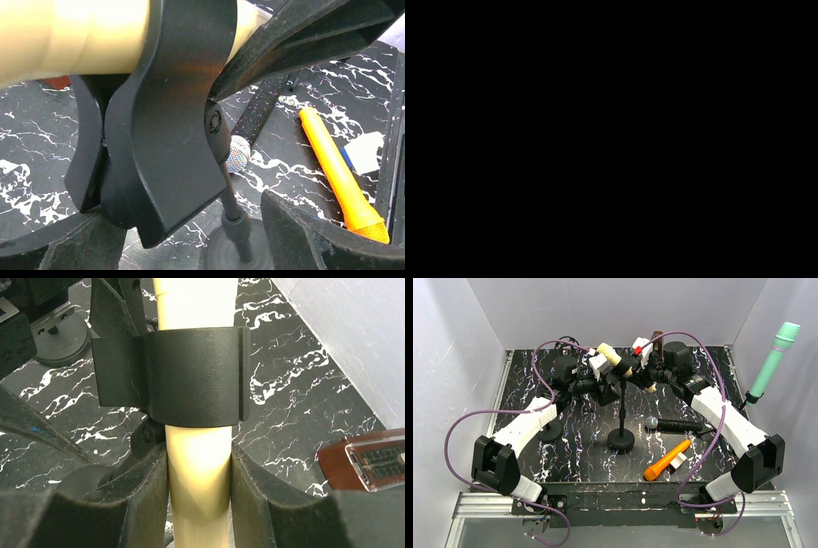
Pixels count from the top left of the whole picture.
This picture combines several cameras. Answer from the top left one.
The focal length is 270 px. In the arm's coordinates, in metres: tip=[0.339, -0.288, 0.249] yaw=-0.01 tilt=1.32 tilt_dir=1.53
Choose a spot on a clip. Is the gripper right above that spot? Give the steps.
Clip: pixel (170, 120)
Spot straight below the gripper: (195, 195)
Error right in the image ≈ -0.016 m
Error up in the image ≈ 0.002 m
Image right, in the arm's axes = (cos(yaw), sin(yaw)) = (cos(-0.01), sin(-0.01)) = (1.000, -0.010)
Image up, in the arm's axes = (-sin(yaw), cos(yaw)) = (0.010, 1.000)
Move = error right · image right + error up · image up = -0.016 · (1.000, -0.010) + 0.002 · (0.010, 1.000) = (-0.016, 0.002) m
Goal = tip + move = (0.339, -0.288) + (-0.016, 0.002) = (0.323, -0.286) m
Length of the move = √((-0.016)² + 0.002²) = 0.016 m
Lined up (within 0.02 m)? 0.016 < 0.02, so yes
